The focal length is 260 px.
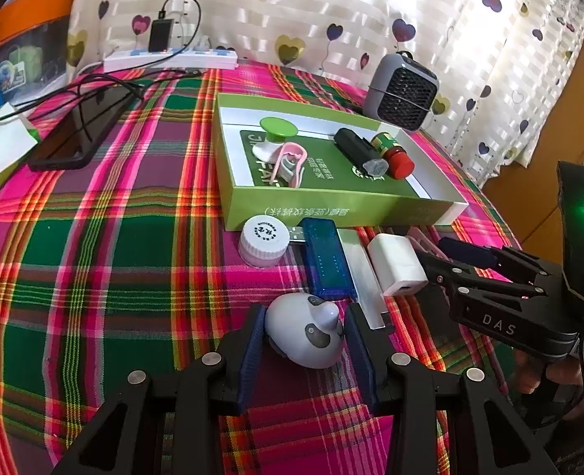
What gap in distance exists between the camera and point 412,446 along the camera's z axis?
3.9cm

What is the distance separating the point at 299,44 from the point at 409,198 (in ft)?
1.594

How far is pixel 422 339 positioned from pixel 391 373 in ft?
0.310

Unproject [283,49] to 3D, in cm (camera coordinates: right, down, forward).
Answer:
(-2.4, -41.3, 45.2)

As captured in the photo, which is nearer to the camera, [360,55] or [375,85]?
[375,85]

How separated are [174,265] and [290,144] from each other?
0.433 ft

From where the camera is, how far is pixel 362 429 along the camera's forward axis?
0.321 ft

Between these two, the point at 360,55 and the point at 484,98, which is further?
the point at 484,98

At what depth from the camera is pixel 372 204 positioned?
0.170m

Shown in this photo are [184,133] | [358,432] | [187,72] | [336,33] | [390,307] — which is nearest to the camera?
[358,432]

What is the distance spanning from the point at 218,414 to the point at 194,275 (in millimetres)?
80

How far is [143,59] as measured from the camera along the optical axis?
30.3 cm

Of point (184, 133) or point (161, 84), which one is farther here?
point (161, 84)

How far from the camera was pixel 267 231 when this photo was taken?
0.140 metres

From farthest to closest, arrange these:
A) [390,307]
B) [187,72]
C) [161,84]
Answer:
[187,72]
[161,84]
[390,307]

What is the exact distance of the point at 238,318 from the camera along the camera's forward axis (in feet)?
0.399

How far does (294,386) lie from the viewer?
10.7 cm

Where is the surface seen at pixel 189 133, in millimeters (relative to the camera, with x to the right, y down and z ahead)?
(-96, -97, 210)

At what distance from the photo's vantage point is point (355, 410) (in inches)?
4.12

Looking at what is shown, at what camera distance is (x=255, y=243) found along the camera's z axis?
133 millimetres

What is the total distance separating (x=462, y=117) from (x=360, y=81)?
1.232 ft

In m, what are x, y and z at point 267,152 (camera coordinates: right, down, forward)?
(-0.021, -0.072, 0.207)

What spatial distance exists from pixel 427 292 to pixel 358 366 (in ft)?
0.387
